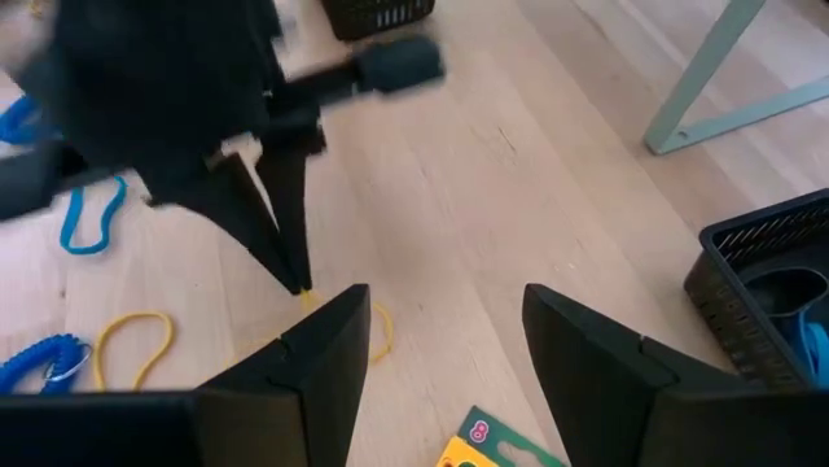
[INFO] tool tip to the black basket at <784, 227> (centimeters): 22
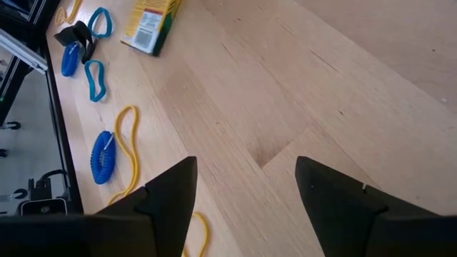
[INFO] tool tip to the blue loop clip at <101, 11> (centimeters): 37
